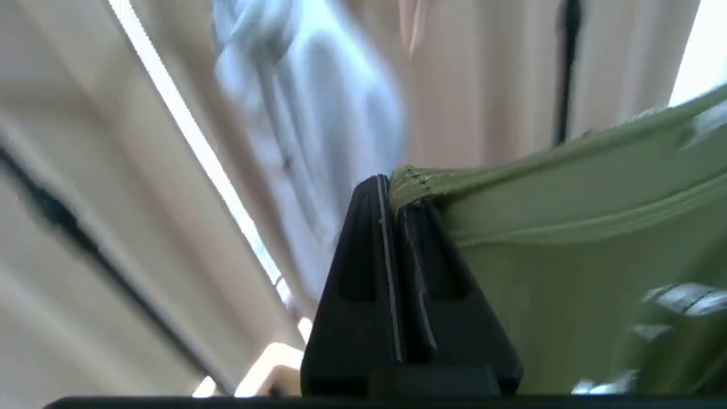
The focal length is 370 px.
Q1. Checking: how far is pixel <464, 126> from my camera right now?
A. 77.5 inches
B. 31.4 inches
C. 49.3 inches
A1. B

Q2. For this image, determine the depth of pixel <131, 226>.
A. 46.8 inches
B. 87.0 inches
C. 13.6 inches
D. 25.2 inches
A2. D

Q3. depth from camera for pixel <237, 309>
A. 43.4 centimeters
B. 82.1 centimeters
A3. B

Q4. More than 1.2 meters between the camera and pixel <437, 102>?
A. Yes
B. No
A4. B

